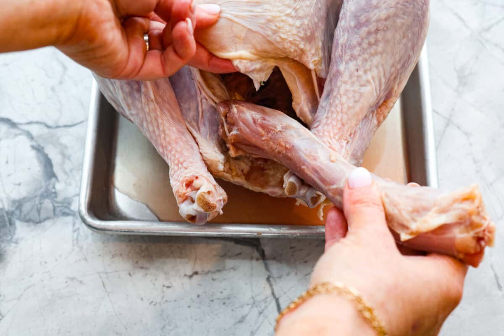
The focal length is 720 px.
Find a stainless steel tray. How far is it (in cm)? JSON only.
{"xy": [142, 217], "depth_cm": 66.5}
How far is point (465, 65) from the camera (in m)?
0.751
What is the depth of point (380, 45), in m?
0.563
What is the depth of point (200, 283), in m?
0.647
